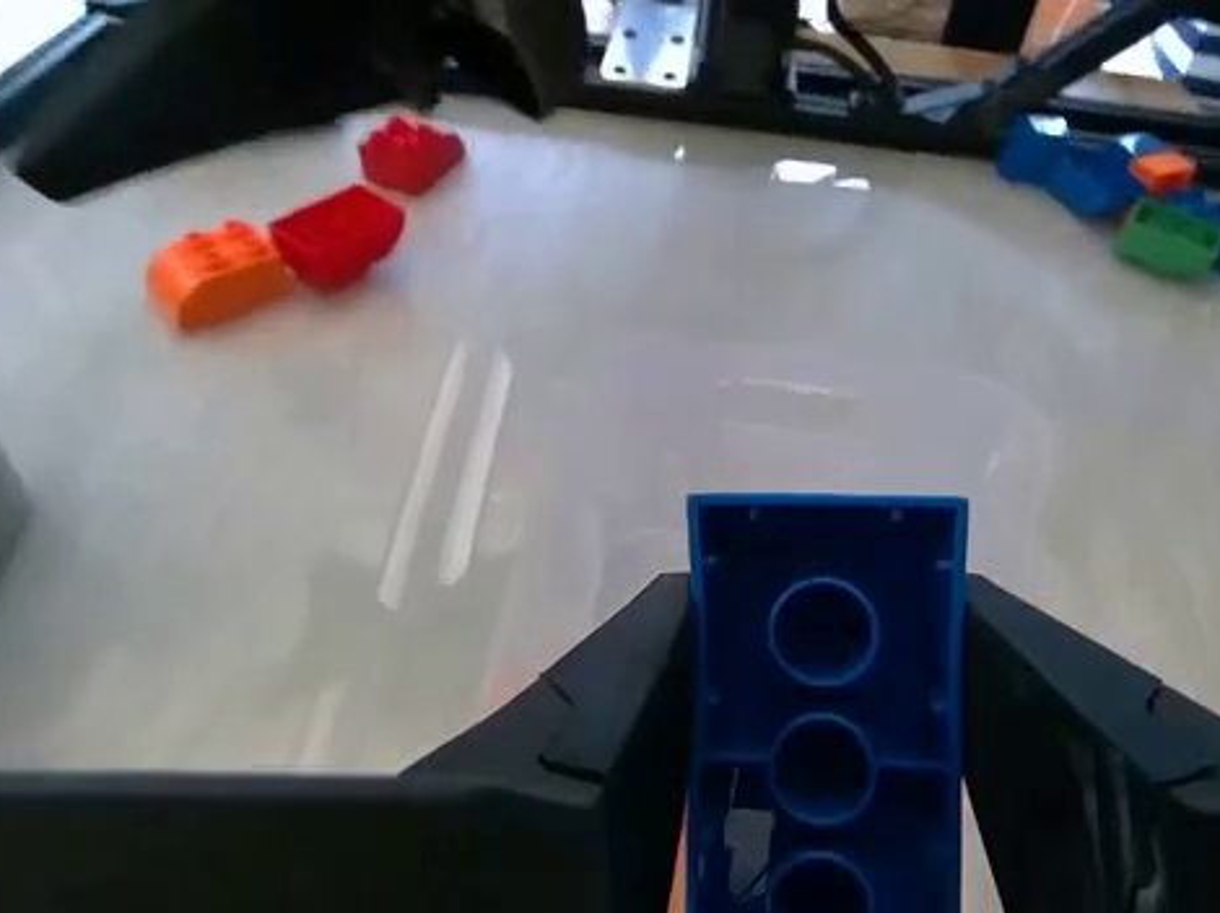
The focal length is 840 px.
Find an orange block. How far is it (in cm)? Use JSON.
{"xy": [221, 273], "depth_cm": 33.6}
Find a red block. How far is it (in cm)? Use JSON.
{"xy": [411, 154], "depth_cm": 41.5}
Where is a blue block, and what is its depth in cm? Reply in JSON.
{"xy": [826, 571], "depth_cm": 9.6}
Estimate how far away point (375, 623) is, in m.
0.27
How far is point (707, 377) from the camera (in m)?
0.36
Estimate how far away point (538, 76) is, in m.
0.18
